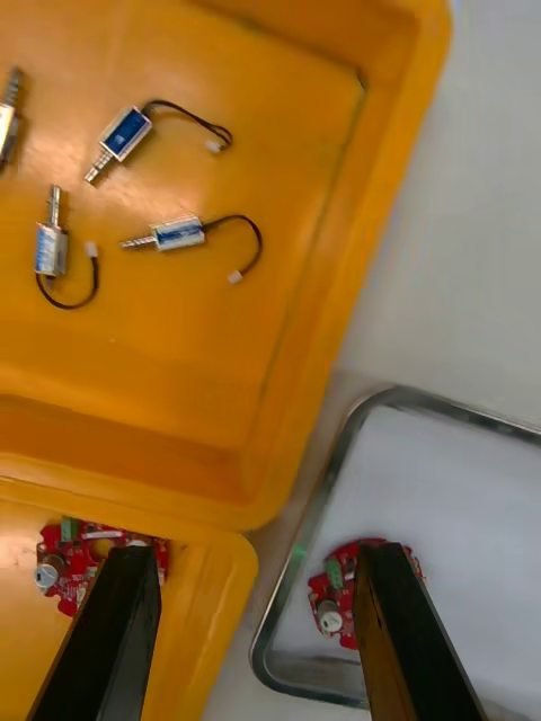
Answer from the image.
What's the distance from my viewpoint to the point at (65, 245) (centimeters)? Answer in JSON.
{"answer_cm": 27.6}
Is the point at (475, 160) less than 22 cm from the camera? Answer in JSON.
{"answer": false}
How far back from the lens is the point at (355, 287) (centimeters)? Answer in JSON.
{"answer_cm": 24.0}
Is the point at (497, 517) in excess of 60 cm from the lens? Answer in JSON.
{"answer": false}
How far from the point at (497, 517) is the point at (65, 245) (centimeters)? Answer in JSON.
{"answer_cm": 38.0}
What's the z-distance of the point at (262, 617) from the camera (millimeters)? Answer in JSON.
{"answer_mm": 325}
